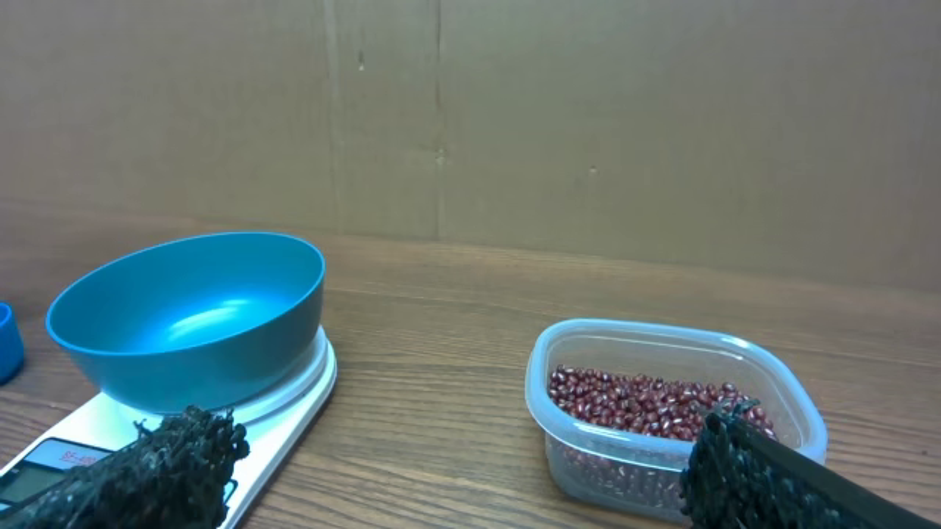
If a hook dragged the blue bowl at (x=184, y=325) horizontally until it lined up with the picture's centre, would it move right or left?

Right.

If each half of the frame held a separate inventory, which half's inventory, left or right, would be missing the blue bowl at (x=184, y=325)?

Right.

